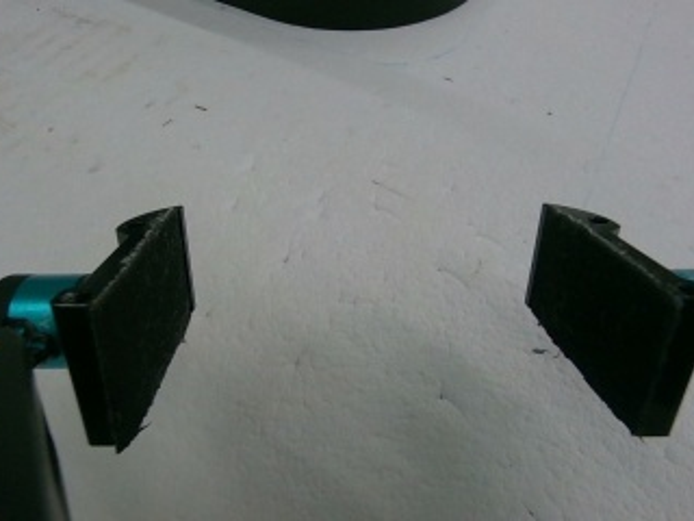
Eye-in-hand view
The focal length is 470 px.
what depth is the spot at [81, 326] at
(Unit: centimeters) 6.5cm
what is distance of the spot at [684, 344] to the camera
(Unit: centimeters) 7.0cm
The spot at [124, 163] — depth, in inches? 6.4in
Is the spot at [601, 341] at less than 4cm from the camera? nope
